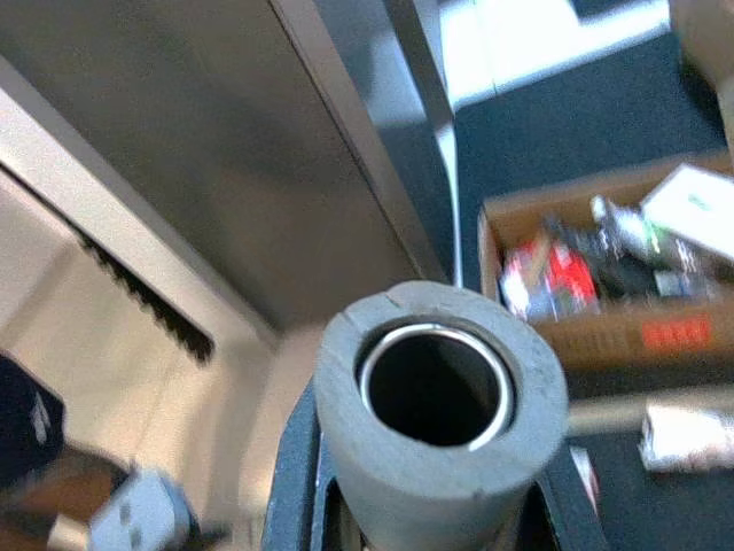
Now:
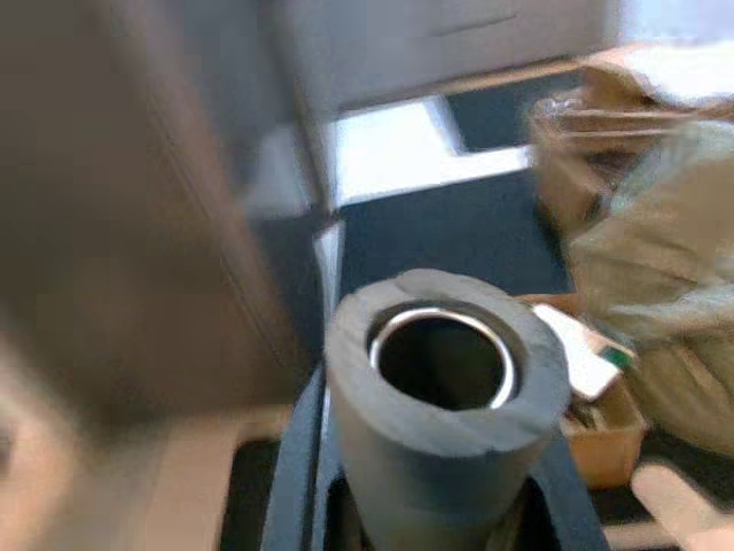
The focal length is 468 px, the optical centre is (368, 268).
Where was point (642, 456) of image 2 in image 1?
out of view
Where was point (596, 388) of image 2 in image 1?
out of view
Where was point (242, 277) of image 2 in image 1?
[379, 189]
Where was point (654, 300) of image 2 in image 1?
out of view
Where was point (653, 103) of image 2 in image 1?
out of view
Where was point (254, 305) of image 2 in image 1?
[392, 214]
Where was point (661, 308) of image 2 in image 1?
out of view
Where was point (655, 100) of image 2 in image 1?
out of view
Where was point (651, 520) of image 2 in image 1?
out of view
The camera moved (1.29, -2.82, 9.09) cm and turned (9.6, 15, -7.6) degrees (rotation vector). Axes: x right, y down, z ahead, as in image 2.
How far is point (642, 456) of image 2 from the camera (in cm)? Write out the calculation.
Same point in image 1: out of view, so can't triangulate
Depth by eye ~ 82.1 cm
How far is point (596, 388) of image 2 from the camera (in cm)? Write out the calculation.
Same point in image 1: out of view, so can't triangulate
Depth by eye ~ 75.3 cm
